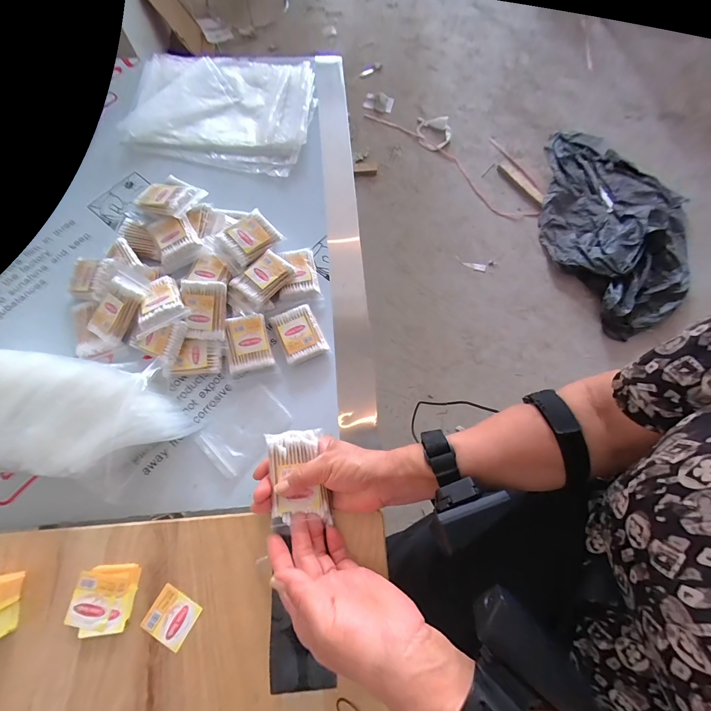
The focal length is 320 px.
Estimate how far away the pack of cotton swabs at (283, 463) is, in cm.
31.9
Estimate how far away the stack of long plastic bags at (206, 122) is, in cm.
54.7
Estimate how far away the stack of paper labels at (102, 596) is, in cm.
29.7
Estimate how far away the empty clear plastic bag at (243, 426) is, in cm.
40.3
